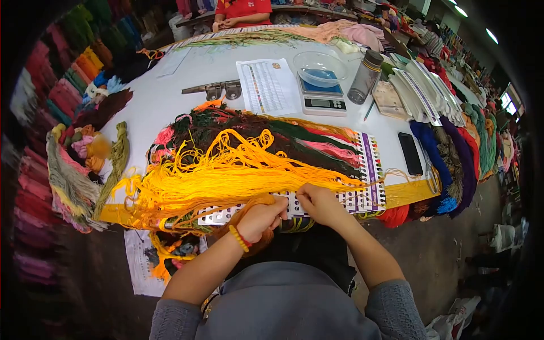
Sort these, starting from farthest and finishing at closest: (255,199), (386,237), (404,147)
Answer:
1. (386,237)
2. (404,147)
3. (255,199)

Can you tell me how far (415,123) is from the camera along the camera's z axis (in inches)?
18.66

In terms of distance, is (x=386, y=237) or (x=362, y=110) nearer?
(x=362, y=110)

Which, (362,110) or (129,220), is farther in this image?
(362,110)

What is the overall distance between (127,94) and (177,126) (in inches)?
23.43

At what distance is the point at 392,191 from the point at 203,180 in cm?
52.3

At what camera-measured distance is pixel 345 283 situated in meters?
0.375

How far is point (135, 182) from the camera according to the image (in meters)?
0.445

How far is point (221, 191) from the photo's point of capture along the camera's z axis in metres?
0.386

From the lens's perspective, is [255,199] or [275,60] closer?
[255,199]

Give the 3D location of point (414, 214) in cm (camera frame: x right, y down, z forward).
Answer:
(76.3, 19.7, 64.1)

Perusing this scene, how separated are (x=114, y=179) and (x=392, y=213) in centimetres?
116.6

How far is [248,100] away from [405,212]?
84.5 cm

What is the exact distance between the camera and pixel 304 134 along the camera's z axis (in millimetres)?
448

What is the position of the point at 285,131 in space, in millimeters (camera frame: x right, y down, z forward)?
(50, -117, 444)

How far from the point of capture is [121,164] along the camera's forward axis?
448 mm

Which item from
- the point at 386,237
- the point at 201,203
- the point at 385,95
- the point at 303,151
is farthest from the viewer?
the point at 386,237

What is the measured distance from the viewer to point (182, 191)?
1.290ft

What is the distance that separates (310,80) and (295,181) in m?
0.374

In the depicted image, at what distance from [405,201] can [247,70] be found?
70.4 cm

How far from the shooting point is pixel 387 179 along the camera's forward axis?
430 mm

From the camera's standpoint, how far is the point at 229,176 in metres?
0.393

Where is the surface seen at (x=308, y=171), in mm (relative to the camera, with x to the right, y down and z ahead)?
(101, -11, 407)
